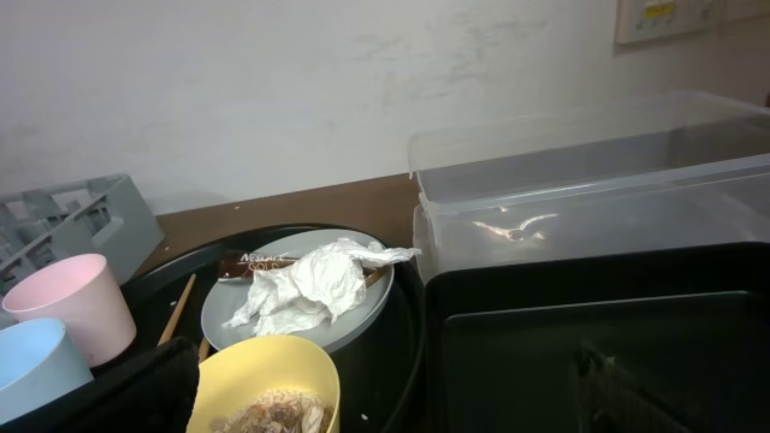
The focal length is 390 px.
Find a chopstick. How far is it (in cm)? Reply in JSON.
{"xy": [183, 300], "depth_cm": 41.6}
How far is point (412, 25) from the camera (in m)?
0.53
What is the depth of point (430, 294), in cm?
31.7
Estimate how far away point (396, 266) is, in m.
0.38
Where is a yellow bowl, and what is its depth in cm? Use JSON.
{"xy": [277, 361], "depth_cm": 28.1}
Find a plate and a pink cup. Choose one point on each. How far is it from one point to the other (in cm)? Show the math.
Plate: at (335, 334), depth ~ 33.3 cm
Pink cup: at (89, 302), depth ~ 32.3 cm
Gap across the image ~ 20.6 cm
Depth gap = 33.3 - 32.3 = 1.0 cm
Total distance = sqrt(gap across the image**2 + depth gap**2) = sqrt(20.6**2 + 1.0**2) = 20.6 cm
